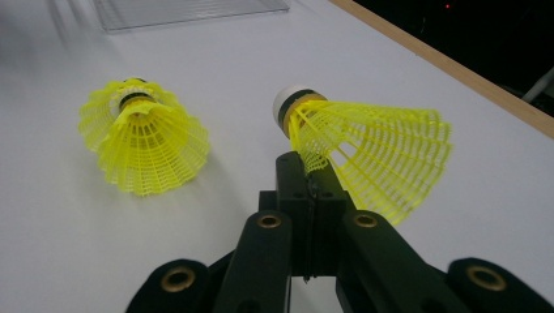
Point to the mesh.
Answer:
(373,157)

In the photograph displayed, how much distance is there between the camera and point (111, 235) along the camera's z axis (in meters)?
0.17

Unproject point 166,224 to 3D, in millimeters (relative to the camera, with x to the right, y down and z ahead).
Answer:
(-69, 43, 178)

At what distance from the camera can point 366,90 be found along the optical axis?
0.31 m

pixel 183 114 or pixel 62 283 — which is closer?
pixel 62 283

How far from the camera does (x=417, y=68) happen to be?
14.28 inches

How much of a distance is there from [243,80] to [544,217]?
0.29 metres

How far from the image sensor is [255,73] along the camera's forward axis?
0.30 m

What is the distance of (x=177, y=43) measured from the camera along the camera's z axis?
1.045 feet

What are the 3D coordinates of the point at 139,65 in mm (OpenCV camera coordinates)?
(-137, -90, 281)

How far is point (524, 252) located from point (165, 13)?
0.43 meters

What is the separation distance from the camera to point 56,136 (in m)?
0.21

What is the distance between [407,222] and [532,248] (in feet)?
0.31

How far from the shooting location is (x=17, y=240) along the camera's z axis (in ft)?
0.52

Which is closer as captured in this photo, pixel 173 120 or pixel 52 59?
pixel 173 120

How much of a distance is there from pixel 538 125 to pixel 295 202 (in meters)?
0.40

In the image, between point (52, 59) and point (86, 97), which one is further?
point (52, 59)

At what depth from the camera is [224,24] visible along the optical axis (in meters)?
0.36
